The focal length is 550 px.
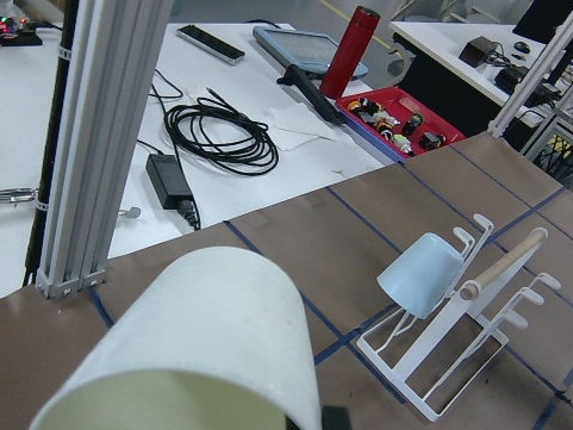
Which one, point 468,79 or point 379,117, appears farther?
point 468,79

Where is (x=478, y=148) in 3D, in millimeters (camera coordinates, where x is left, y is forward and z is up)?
(-462, 1344, 160)

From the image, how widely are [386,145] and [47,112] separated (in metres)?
0.715

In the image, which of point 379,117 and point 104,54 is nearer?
point 104,54

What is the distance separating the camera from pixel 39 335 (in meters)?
0.539

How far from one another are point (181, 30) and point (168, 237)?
737 millimetres

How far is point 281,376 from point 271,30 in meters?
1.506

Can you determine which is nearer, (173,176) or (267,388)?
(267,388)

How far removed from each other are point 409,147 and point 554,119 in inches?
33.75

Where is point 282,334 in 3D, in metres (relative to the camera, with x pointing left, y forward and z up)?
(0.001, 0.149, -0.032)

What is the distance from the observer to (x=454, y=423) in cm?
65.8

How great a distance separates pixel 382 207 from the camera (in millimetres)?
973

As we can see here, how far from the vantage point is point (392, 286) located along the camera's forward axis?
2.114 feet

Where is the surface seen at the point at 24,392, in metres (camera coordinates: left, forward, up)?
(0.238, 0.492, -0.161)

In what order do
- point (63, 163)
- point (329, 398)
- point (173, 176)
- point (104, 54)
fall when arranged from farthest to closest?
1. point (173, 176)
2. point (329, 398)
3. point (63, 163)
4. point (104, 54)

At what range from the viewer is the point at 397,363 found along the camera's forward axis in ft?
2.289

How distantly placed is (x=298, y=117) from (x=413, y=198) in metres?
0.369

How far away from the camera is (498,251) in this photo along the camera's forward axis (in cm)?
101.1

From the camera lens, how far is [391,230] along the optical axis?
930 millimetres

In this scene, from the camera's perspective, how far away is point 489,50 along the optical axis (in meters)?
2.151

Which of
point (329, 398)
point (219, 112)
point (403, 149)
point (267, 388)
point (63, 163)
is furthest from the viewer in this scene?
point (403, 149)

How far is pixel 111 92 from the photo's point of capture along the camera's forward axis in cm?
44.7

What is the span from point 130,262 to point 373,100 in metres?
0.956
